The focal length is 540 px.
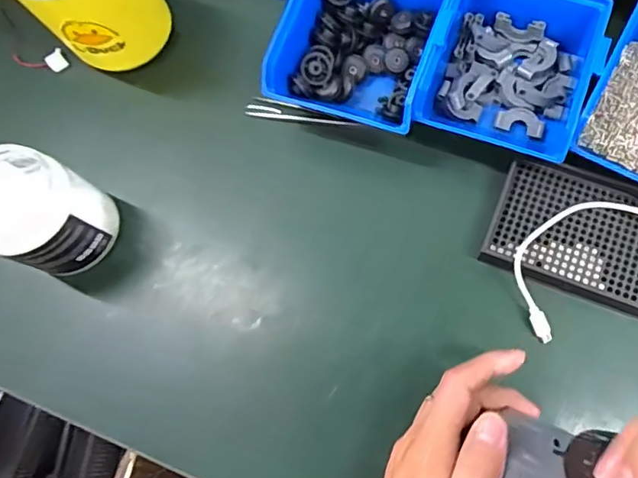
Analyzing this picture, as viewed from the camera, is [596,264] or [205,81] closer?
[596,264]

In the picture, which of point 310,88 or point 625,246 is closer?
point 625,246

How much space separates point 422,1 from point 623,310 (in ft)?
0.991

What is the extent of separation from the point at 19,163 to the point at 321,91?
227 millimetres

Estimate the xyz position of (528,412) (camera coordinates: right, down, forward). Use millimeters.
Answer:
(137, 114, 339)

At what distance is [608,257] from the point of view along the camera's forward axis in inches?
14.76

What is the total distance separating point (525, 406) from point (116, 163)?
0.399 metres

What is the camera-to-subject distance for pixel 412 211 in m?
0.449

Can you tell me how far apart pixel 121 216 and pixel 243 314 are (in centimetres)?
13.5

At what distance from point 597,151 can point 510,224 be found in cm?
8.8

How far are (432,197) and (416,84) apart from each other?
9.8cm

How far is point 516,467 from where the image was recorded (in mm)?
285

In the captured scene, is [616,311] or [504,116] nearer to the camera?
[616,311]

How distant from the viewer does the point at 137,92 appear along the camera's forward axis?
534 mm

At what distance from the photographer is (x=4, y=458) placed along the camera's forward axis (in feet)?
3.293

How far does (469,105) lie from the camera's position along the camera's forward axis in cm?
42.3

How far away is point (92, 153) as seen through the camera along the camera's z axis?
518mm

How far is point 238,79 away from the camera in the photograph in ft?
1.720

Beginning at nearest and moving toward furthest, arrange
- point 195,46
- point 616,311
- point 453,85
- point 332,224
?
point 616,311 < point 453,85 < point 332,224 < point 195,46

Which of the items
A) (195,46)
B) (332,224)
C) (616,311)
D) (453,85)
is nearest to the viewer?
(616,311)

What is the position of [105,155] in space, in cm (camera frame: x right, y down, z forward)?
(-18.3, -7.3, 51.7)

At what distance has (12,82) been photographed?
0.513 m

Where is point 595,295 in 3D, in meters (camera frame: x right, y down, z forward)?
(0.201, 0.041, 0.370)
